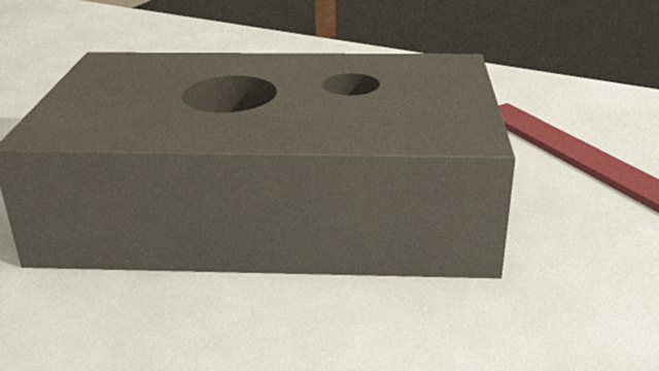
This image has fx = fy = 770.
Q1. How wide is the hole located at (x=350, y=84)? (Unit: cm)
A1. Around 2.5 centimetres

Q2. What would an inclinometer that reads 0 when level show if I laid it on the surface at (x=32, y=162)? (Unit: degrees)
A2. Around 90°

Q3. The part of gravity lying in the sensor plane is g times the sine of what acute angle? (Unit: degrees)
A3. Around 60°

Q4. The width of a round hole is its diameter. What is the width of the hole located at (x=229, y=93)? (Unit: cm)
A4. Around 3.9 centimetres

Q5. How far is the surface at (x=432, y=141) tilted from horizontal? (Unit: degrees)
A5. Around 0°

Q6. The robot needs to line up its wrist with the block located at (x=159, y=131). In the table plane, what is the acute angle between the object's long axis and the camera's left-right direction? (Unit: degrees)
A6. Around 3°

